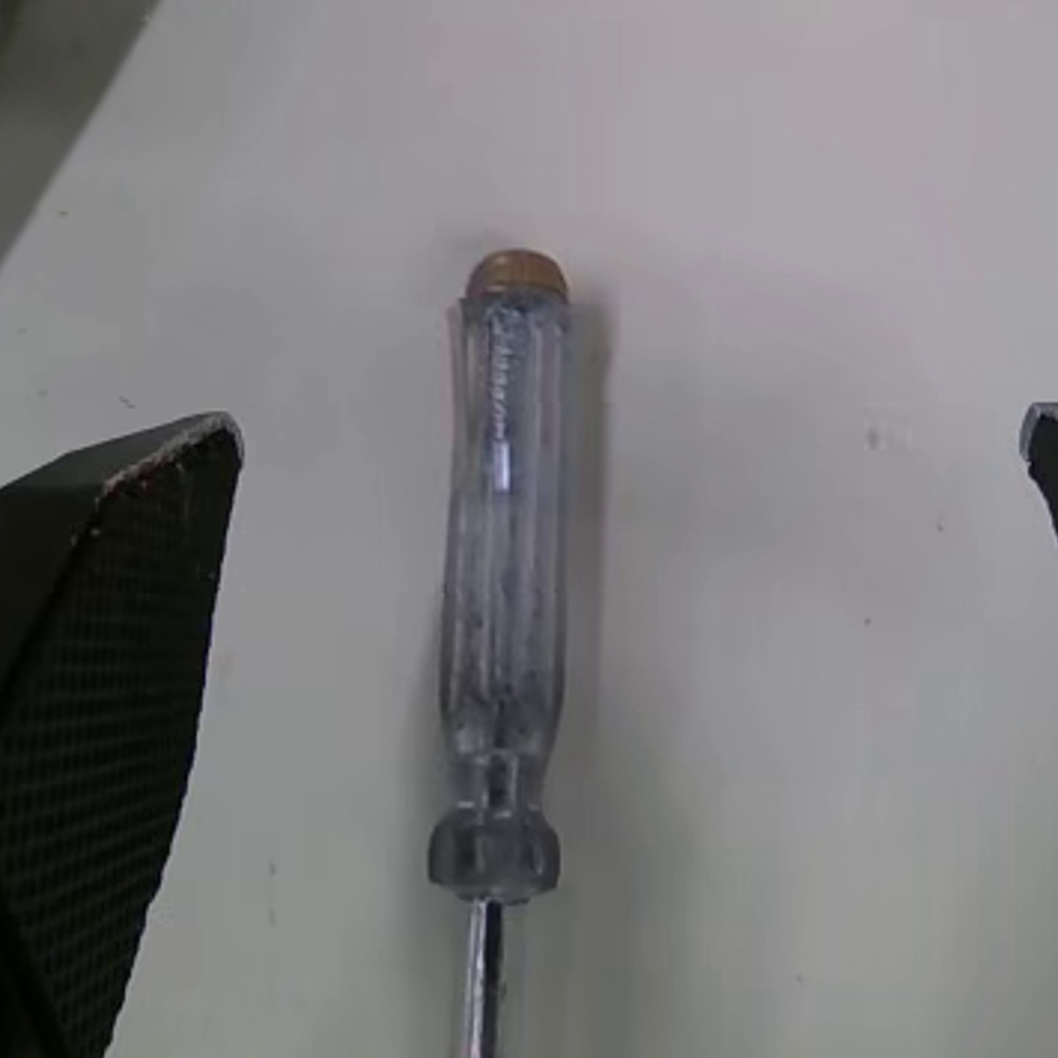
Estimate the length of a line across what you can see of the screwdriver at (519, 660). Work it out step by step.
True span ≈ 1.4 cm
Endpoints: (440, 658), (565, 662)
Apparent span = √((565 − 440)² + (662 − 658)²) = 125 px
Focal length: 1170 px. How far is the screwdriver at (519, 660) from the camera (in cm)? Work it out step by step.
Distance = focal length × true span ÷ apparent span = 1170 × 1.4 ÷ 125 = 13.1 cm
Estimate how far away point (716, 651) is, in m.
0.13
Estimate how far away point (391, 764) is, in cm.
12.3
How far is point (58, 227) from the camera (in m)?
0.15
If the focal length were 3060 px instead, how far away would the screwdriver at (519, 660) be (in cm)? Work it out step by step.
Distance = focal length × true span ÷ apparent span = 3060 × 1.4 ÷ 125 = 34.3 cm
